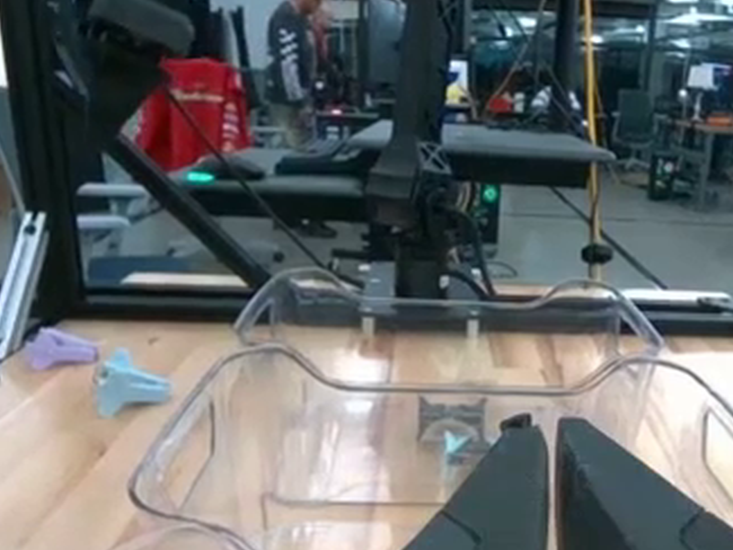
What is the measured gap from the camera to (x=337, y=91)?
3615 mm

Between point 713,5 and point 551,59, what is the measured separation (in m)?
3.707

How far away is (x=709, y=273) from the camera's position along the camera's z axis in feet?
10.738

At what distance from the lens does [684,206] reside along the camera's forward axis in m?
4.705

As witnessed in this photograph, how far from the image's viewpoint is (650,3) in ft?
14.793

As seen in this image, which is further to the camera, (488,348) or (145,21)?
(488,348)

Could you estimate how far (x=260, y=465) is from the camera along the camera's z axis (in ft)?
1.456

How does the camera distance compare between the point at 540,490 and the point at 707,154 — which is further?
the point at 707,154

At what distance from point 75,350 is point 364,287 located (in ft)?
0.882

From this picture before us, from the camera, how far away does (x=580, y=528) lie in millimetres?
80

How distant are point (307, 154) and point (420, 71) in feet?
2.193

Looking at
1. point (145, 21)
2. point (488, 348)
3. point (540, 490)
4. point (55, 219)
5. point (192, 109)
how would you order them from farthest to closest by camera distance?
point (192, 109) → point (55, 219) → point (488, 348) → point (145, 21) → point (540, 490)

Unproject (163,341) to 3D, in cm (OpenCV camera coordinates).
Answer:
(-18.7, 6.5, 73.0)

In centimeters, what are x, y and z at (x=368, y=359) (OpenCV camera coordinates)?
(0.5, 7.8, 67.1)

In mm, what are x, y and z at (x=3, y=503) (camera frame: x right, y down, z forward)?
(-212, 137, 463)

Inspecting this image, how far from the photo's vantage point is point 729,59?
4465mm

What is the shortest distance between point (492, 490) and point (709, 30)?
5.156 meters

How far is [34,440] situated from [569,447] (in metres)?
0.524

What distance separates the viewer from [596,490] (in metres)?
0.076

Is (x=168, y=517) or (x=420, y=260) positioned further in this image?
(x=420, y=260)

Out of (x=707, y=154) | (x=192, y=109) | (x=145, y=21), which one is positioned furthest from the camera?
(x=707, y=154)

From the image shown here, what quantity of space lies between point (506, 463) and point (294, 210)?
1.152 m

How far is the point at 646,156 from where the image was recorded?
4745mm
